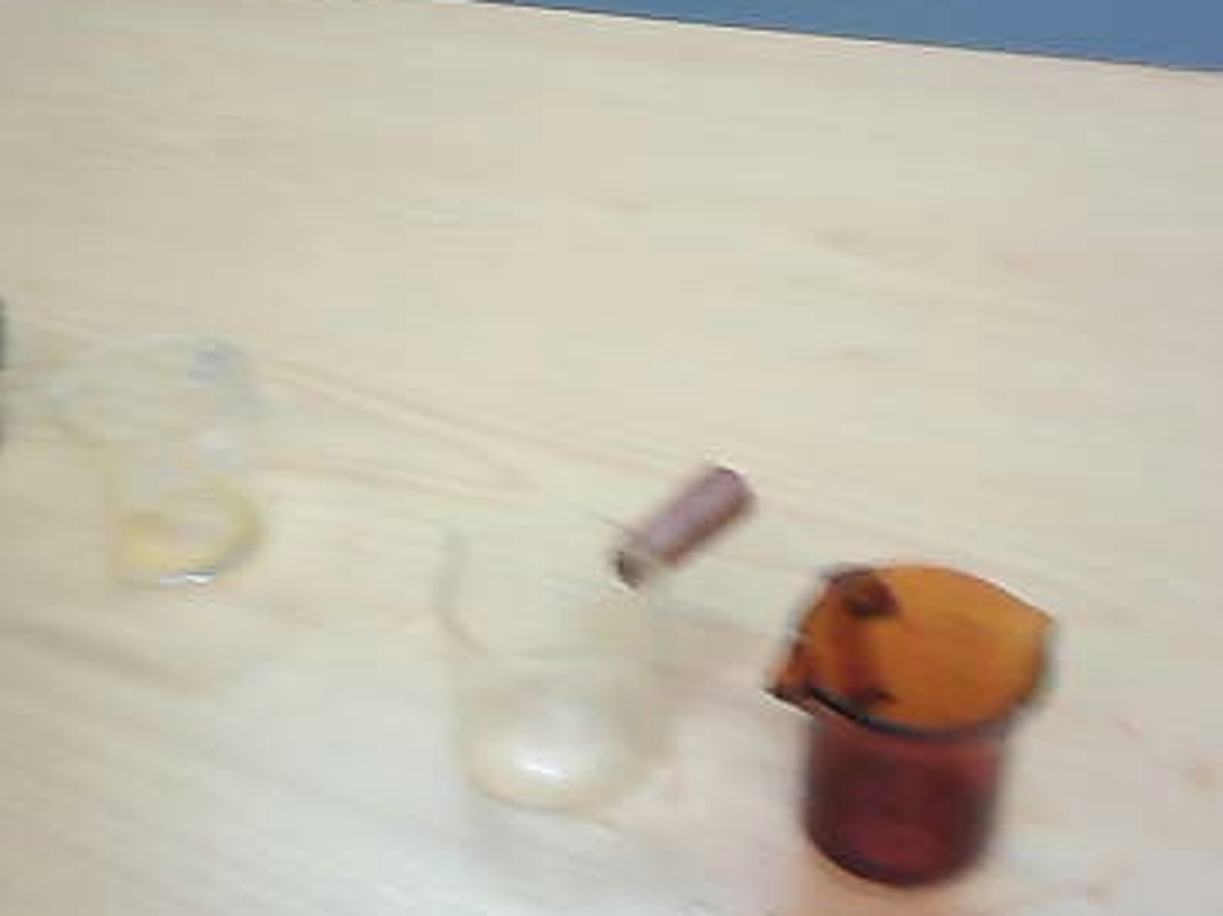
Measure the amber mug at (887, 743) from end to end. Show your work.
Real size ≈ 7.7 cm
Endpoints: (845, 865), (948, 569)
Apparent size = √((948 − 845)² + (865 − 569)²) = 313 px
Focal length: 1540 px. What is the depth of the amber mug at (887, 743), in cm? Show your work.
Depth = focal length × real size / apparent size = 1540 × 7.7 / 313 = 37.9 cm
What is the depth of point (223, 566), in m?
0.500
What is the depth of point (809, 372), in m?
0.558
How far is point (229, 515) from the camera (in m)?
0.519
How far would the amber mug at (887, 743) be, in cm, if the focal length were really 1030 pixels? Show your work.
Depth = focal length × real size / apparent size = 1030 × 7.7 / 313 = 25.3 cm
